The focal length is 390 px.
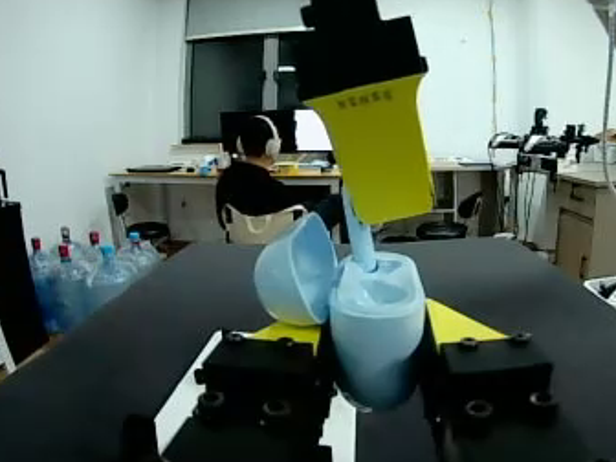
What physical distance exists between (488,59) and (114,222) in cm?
311.9

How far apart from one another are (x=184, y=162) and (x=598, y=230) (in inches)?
116.14

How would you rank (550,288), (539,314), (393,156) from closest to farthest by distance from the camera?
(393,156) < (539,314) < (550,288)

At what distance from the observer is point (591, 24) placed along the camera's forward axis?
2.217m

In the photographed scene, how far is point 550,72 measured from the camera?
2.405 meters

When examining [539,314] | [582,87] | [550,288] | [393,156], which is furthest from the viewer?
[582,87]

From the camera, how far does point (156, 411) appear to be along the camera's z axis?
297mm

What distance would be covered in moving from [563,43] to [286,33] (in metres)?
2.335

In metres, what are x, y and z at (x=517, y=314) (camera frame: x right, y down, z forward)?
(0.250, 0.113, 0.419)

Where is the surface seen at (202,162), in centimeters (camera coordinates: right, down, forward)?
(-73.1, -44.5, 255.9)

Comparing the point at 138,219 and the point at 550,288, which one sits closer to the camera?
the point at 550,288

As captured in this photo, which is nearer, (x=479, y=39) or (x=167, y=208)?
(x=479, y=39)

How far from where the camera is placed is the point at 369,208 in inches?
3.74

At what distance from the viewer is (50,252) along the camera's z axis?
1.732 meters

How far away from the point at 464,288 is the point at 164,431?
426 mm

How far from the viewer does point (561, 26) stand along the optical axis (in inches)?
90.04

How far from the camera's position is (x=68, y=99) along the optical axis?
2.032m

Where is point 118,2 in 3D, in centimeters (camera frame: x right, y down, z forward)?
(-154.3, -161.1, 231.8)

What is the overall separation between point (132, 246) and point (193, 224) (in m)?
1.205

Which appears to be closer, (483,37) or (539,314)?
(539,314)

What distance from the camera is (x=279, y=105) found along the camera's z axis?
3.102m

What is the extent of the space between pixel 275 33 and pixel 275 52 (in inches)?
6.28

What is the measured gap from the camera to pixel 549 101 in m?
2.460
